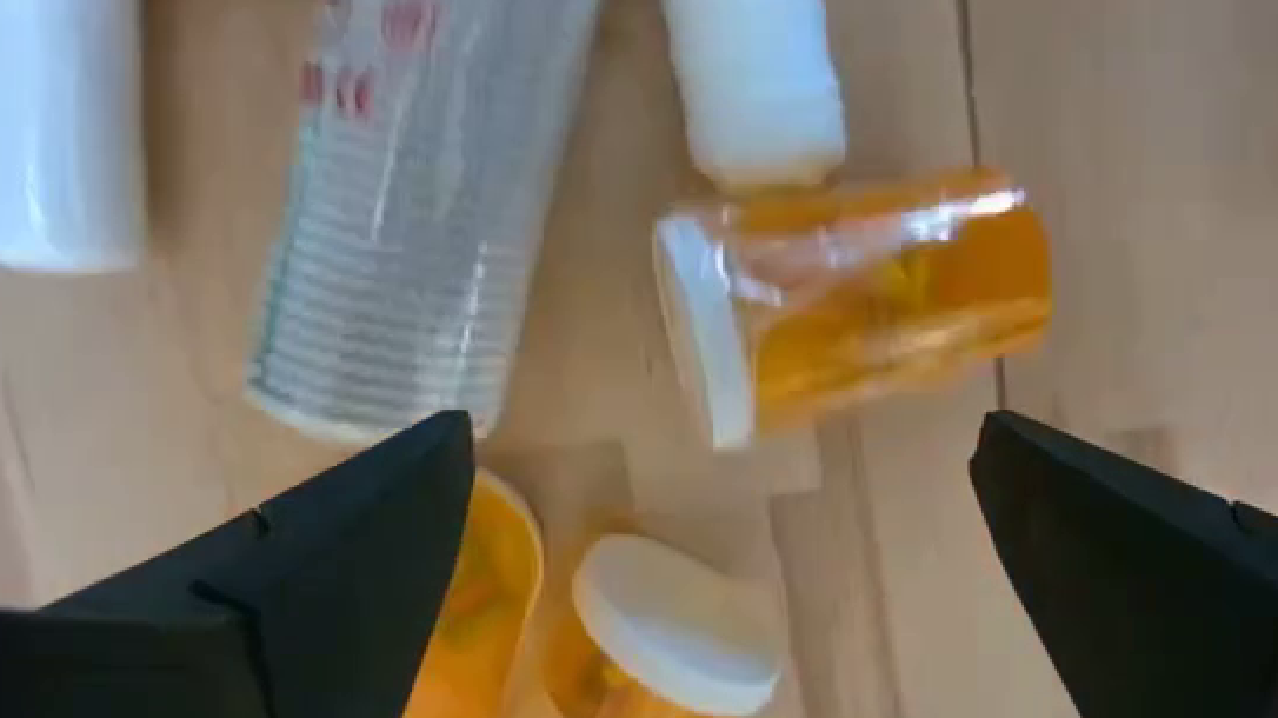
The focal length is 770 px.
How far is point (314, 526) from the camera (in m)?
0.070
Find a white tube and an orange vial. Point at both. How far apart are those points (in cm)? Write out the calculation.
White tube: at (55, 196), depth ≈ 14.6 cm
Orange vial: at (846, 290), depth ≈ 13.7 cm
Gap in the image plane ≈ 15.1 cm
Depth gap = 14.6 - 13.7 = 0.9 cm
Distance = sqrt(gap in the image plane^2 + depth gap^2) = sqrt(15.1^2 + 0.9^2) = 15.1 cm
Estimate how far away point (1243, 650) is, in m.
0.064
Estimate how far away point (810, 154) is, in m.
0.148
